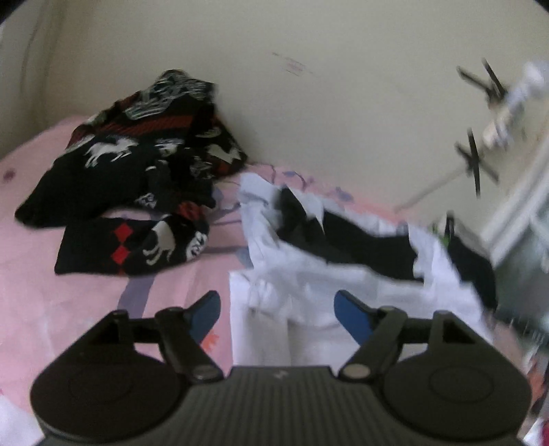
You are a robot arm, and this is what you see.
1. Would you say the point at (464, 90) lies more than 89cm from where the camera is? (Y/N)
N.
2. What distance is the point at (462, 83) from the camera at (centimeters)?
~38.2cm.
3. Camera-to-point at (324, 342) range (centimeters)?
~22.9cm.
